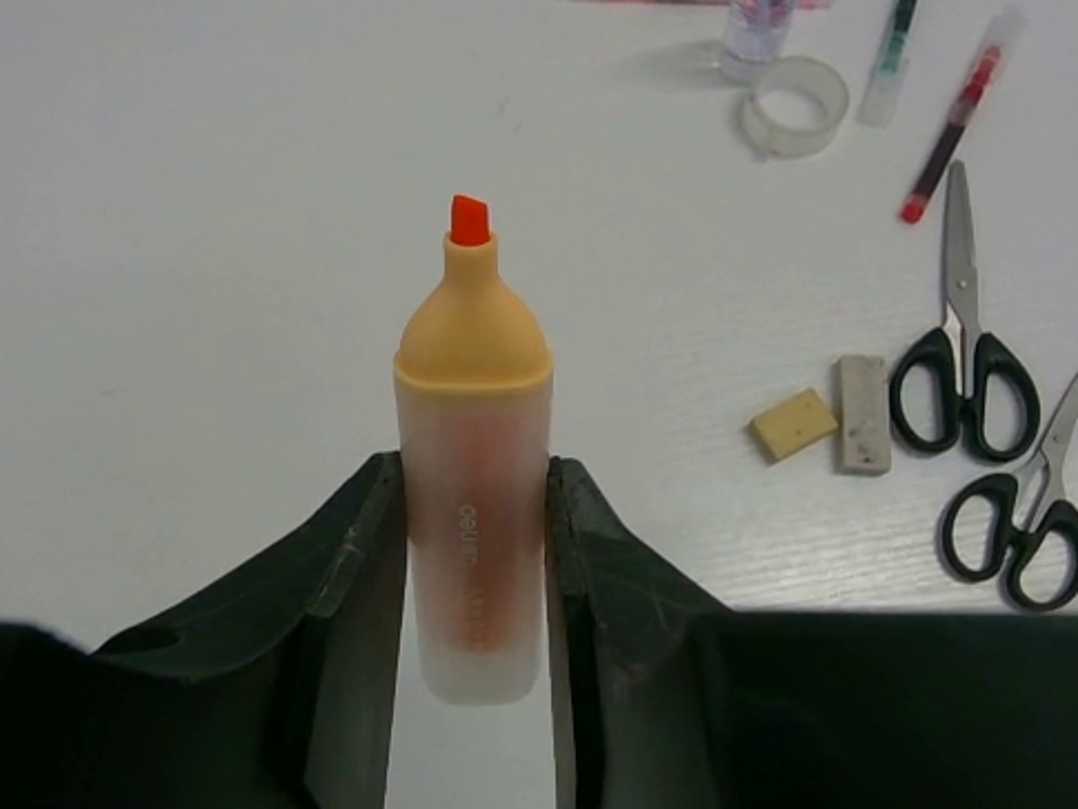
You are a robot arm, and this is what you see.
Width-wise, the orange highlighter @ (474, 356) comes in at 2.3 centimeters.
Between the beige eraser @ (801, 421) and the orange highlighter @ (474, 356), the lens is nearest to the orange highlighter.
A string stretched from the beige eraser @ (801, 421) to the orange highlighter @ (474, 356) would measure 29.6 centimeters.
